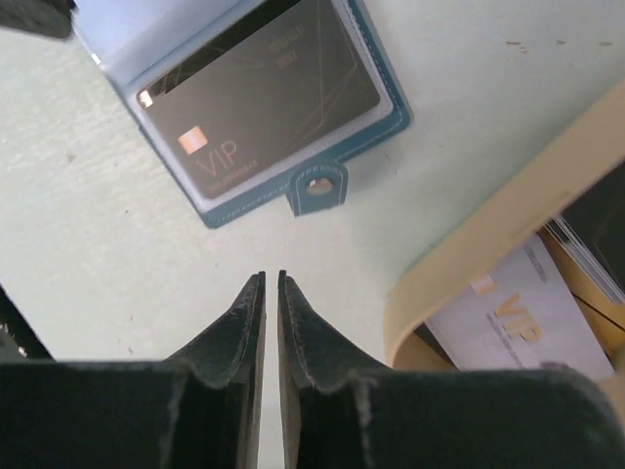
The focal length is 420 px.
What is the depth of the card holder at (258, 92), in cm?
17.7
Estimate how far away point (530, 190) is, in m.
0.151
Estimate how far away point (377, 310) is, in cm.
21.4
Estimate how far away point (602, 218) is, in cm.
14.6
